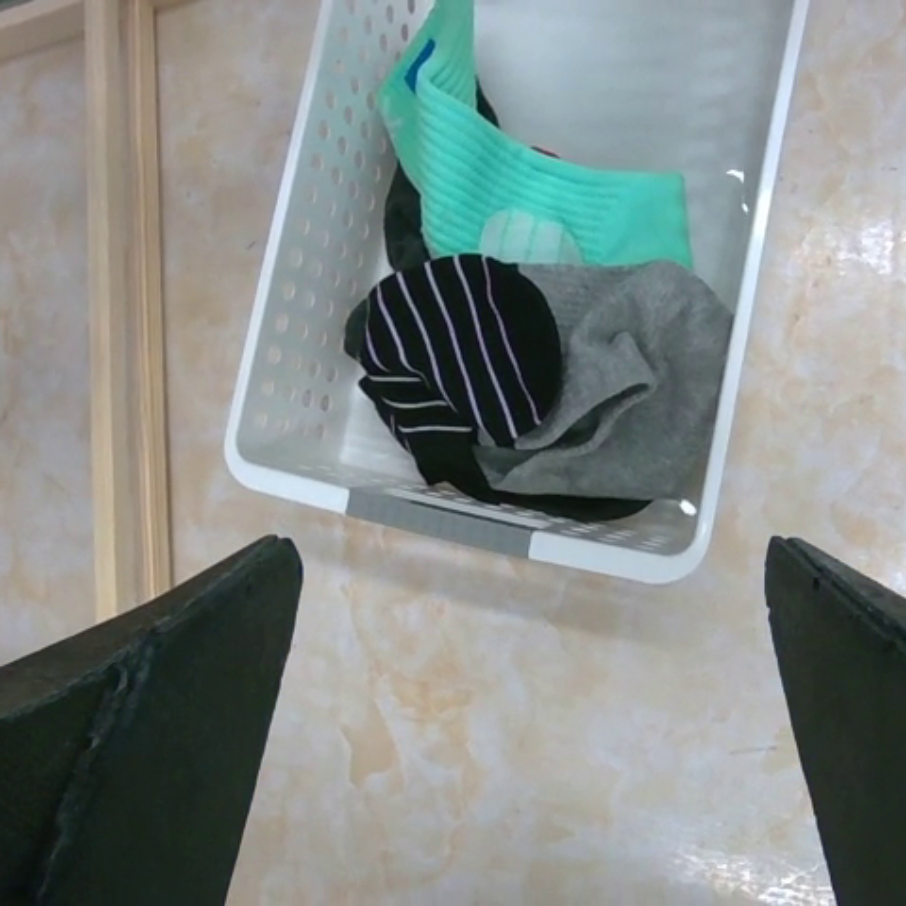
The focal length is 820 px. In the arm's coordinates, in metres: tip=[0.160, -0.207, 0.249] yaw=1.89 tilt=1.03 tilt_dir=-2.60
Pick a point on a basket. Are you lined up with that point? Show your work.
Basket: at (635, 83)
Spot straight below the gripper: (670, 557)
Error right in the picture ≈ -0.027 m
Error up in the picture ≈ 0.229 m
Picture right, in the arm's axes = (cos(yaw), sin(yaw)) = (cos(1.89), sin(1.89)) = (-0.314, 0.949)
Picture up, in the arm's axes = (-sin(yaw), cos(yaw)) = (-0.949, -0.314)
Move = error right · picture right + error up · picture up = -0.027 · (-0.314, 0.949) + 0.229 · (-0.949, -0.314) = (-0.209, -0.098) m
Target = tip + move = (0.160, -0.207) + (-0.209, -0.098) = (-0.049, -0.305) m
Length of the move = √((-0.209)² + (-0.098)²) = 0.231 m
Lined up (within 0.02 m)? 0.231 ≥ 0.02, so no
